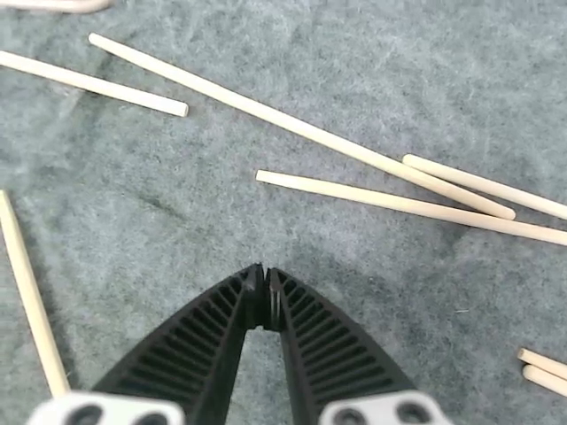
1. Can you tell how far the surface at (438, 163) is from the camera?
173 mm.
2. Give the 3D distance separating the surface at (299, 258) and the surface at (438, 163).
73 mm.
3. Any idea how far the surface at (123, 111) is from the surface at (82, 55)?
34 mm.
4. I'm wondering how far the surface at (433, 87) is from the surface at (416, 50).
20 mm.
5. What depth does the camera see the surface at (345, 258) at?
160 mm.
6. Check which of the surface at (433, 87) and the surface at (299, 258) is farther from the camera.
The surface at (433, 87).
